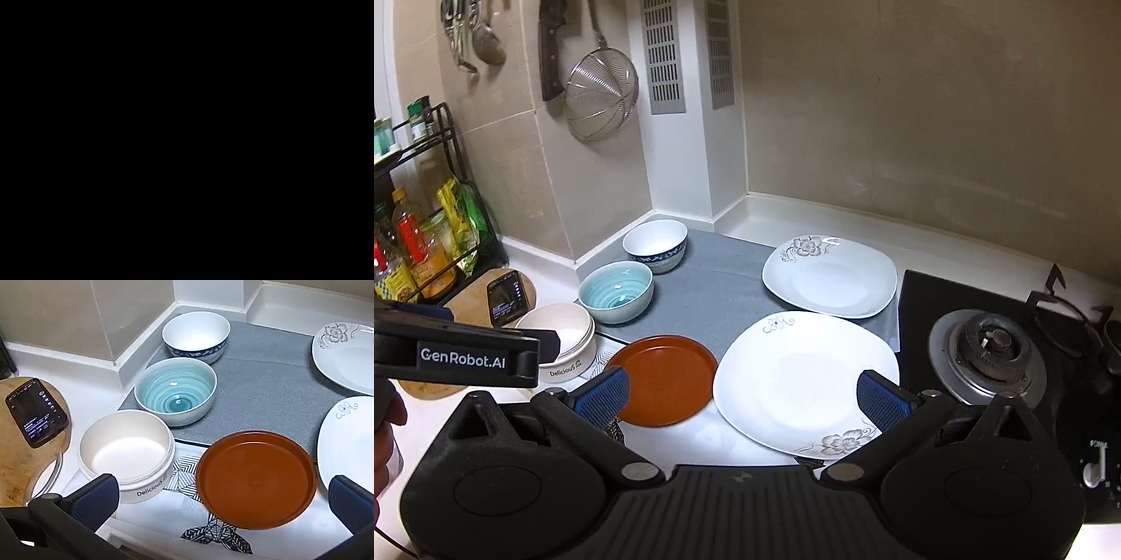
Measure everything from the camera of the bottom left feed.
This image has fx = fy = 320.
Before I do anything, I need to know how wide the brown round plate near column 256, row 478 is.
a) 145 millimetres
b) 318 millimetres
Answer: a
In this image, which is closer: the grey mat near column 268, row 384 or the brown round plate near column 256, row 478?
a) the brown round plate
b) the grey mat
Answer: a
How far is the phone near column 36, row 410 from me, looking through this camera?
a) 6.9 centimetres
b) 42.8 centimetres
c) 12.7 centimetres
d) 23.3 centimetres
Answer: b
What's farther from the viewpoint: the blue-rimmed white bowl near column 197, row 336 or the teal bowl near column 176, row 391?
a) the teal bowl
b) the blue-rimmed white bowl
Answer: b
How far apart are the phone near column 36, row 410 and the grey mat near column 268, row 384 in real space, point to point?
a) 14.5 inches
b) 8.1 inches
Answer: a
